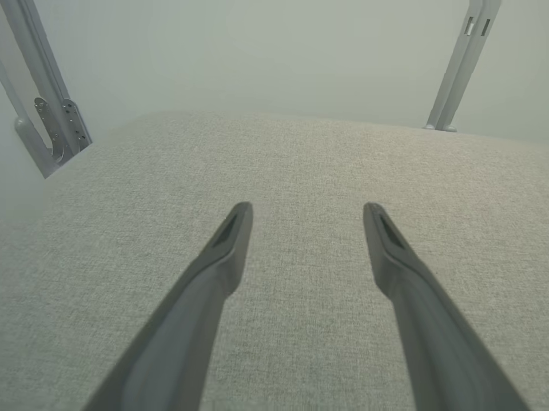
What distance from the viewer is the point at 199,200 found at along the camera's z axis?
252 mm

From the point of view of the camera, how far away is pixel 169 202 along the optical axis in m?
0.250

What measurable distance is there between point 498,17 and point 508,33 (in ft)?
0.151

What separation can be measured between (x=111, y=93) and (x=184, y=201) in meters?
0.601

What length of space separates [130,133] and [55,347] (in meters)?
0.259

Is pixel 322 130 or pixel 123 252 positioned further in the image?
pixel 322 130

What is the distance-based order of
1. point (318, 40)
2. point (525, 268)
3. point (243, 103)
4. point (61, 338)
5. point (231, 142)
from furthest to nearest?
point (243, 103) > point (318, 40) > point (231, 142) > point (525, 268) > point (61, 338)

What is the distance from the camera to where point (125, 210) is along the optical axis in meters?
0.244

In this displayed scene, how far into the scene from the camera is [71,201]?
256 millimetres

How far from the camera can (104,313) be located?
7.03 inches

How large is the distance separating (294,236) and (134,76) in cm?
64.1

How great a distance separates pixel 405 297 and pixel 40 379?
0.190 meters

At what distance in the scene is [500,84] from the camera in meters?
0.590

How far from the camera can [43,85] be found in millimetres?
648

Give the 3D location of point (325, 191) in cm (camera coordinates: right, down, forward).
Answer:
(4.8, -1.3, 25.9)

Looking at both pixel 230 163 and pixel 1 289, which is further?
pixel 230 163

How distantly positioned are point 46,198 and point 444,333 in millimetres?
316

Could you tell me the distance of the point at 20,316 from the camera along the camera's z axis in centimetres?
17.8

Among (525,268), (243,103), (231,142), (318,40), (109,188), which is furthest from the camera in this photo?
(243,103)

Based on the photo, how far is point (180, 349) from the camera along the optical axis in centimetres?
6.4

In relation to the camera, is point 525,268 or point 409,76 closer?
point 525,268

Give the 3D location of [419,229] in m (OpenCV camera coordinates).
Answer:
(0.121, 0.020, 0.225)

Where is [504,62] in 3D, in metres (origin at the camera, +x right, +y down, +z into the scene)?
(0.512, -0.320, 0.558)
